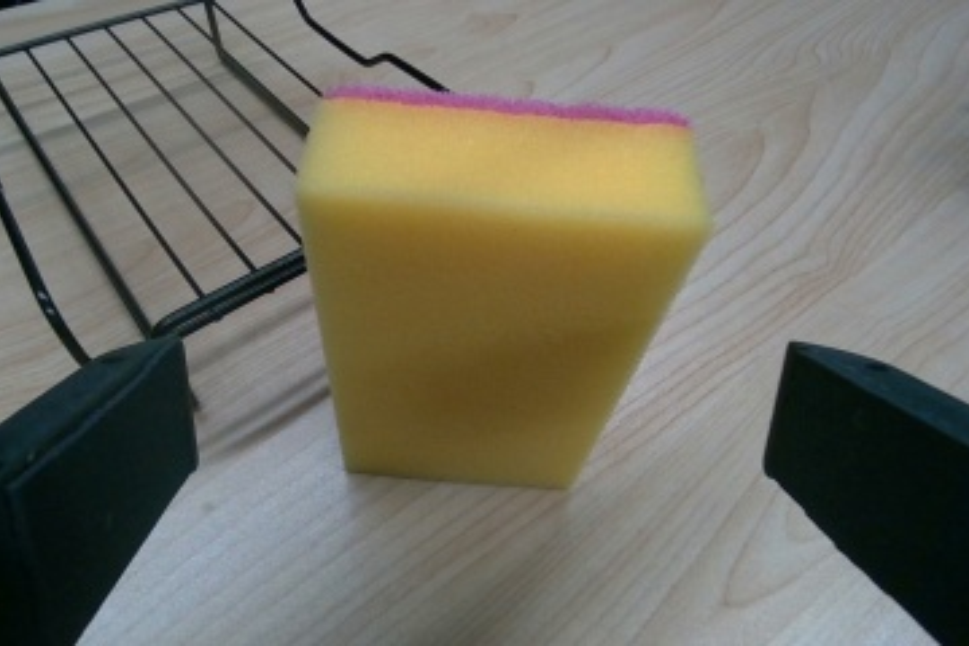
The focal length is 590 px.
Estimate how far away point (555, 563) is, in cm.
16.6
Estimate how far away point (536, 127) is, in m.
0.10
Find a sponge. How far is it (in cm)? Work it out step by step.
Pixel: (496, 283)
Endpoints: (311, 276), (668, 304)
Apparent size = √((668 - 311)² + (304 - 276)²) = 358 px
Real size ≈ 6.7 cm
Depth = focal length · real size / apparent size = 590 · 6.7 / 358 = 11.0 cm
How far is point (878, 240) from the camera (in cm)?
25.0
